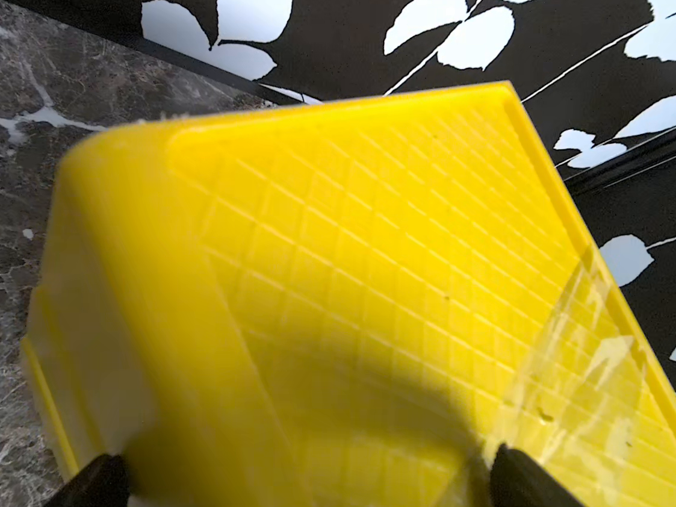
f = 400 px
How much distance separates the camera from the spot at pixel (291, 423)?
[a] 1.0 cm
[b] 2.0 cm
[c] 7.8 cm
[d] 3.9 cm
c
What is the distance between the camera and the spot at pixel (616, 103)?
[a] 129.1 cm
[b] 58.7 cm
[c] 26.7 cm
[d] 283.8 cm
b
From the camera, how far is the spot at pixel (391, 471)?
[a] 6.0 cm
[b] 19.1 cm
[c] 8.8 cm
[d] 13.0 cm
c
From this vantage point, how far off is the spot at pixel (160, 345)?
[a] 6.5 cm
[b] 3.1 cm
a
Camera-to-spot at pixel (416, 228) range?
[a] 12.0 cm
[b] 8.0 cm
a
